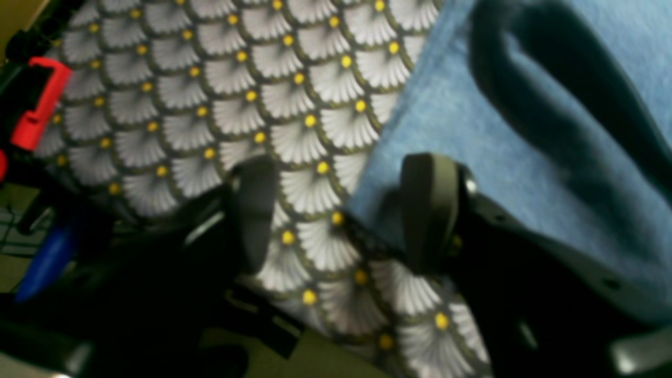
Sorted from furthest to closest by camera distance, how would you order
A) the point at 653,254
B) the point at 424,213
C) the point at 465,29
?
the point at 465,29
the point at 653,254
the point at 424,213

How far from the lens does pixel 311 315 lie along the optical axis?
13.2 centimetres

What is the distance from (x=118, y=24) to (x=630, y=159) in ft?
0.967

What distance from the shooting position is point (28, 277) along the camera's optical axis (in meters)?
0.199

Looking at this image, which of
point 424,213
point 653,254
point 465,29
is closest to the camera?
point 424,213

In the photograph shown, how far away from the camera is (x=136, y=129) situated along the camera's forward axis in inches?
6.30

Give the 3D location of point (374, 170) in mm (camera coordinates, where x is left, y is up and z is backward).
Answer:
(-16, 11, -145)

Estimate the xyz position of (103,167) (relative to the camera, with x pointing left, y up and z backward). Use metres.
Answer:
(0.131, 0.014, -0.156)

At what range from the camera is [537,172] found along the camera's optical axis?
5.54 inches

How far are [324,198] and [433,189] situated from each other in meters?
0.071

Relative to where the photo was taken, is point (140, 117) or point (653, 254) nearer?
point (653, 254)

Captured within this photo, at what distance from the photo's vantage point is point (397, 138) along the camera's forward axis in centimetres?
14.9

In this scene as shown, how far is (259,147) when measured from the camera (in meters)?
0.154

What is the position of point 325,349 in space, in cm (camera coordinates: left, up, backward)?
(0.7, -7.2, -13.0)

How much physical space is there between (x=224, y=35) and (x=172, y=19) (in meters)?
0.037

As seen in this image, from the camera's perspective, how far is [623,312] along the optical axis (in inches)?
1.80

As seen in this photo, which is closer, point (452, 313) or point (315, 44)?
point (452, 313)

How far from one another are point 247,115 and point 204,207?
3.67 inches

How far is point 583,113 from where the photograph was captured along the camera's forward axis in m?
0.141

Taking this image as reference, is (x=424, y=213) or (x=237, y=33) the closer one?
(x=424, y=213)

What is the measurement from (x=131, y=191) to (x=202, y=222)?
10.9 cm

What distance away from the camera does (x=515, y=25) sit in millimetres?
153
